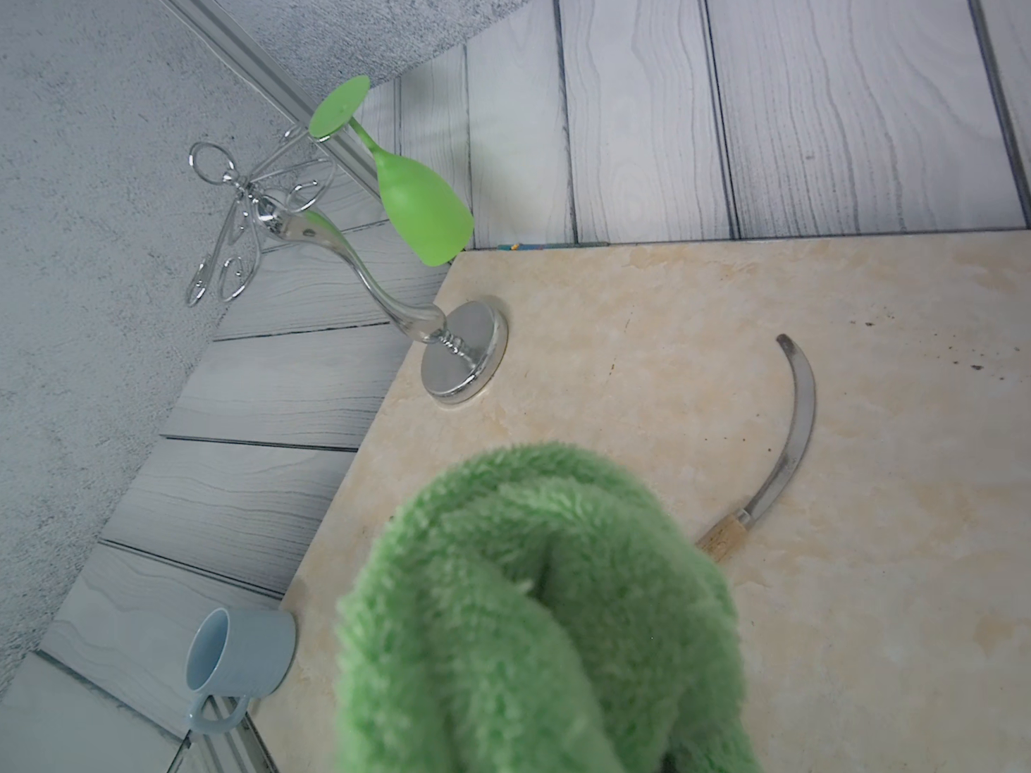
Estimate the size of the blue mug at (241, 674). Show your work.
Real size ≈ 14.1 cm
Edges: (241, 608), (241, 722)
Size in pixels = 722 - 608 = 114 px
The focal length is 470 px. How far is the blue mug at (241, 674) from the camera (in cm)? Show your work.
Depth = focal length · real size / size in pixels = 470 · 14.1 / 114 = 58.1 cm
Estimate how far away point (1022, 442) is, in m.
0.307
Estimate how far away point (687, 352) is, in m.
0.469
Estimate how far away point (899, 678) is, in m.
0.295
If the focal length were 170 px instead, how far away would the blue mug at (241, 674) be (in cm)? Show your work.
Depth = focal length · real size / size in pixels = 170 · 14.1 / 114 = 21.0 cm
